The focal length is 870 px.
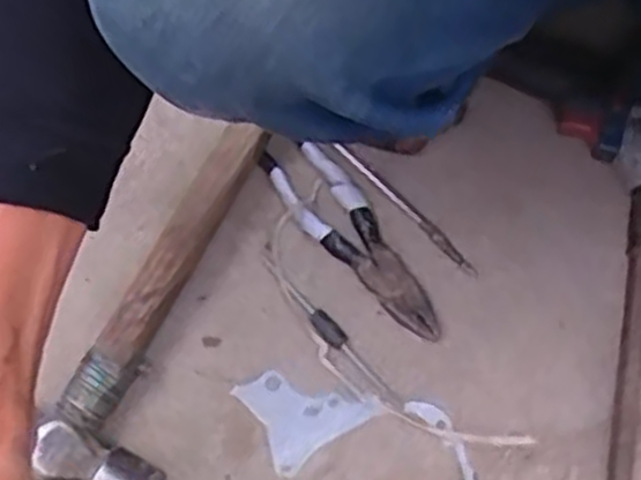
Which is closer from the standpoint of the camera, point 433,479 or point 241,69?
point 241,69

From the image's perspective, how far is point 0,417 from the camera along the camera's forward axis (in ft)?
1.205

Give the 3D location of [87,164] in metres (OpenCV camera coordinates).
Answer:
(-0.107, -0.035, 0.404)

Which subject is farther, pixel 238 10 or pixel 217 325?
pixel 217 325

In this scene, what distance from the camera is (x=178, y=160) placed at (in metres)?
0.671

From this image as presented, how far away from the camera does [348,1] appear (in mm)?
290

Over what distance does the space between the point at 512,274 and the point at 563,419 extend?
4.12 inches

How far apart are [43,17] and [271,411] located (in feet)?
0.990

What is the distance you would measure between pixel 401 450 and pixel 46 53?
1.085 ft

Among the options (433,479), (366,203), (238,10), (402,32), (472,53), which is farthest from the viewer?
(366,203)

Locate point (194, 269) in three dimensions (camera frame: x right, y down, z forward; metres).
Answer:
(-0.087, 0.020, 0.610)

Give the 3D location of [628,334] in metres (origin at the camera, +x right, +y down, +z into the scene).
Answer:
(0.201, 0.061, 0.564)

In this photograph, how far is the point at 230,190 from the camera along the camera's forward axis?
0.615 metres

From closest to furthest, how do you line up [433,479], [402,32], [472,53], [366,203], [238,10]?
[238,10], [402,32], [472,53], [433,479], [366,203]

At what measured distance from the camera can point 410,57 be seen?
0.334m

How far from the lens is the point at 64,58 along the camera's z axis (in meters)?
0.390

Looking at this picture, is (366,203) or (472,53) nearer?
(472,53)

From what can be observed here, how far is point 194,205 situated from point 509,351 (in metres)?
0.236

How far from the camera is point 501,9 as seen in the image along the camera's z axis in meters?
0.356

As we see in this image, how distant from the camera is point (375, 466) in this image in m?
0.566

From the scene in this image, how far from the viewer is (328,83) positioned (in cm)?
30.4

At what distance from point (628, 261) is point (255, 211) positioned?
10.35 inches

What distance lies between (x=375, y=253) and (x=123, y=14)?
33.5 centimetres
